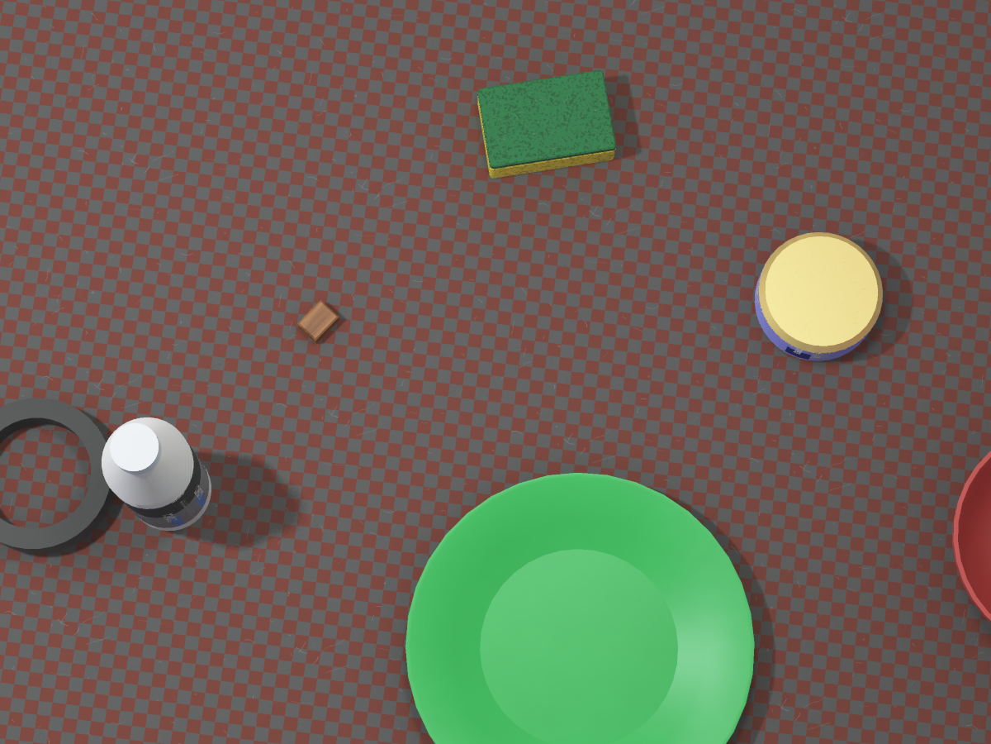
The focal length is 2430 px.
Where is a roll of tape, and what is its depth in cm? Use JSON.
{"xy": [97, 488], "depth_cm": 163.9}
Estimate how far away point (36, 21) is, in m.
1.730
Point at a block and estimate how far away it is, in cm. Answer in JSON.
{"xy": [318, 321], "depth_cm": 167.5}
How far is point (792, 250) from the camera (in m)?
1.662
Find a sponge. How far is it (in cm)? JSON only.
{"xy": [546, 124], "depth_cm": 168.4}
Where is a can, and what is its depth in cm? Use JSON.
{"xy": [818, 296], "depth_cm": 165.6}
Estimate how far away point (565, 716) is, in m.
1.629
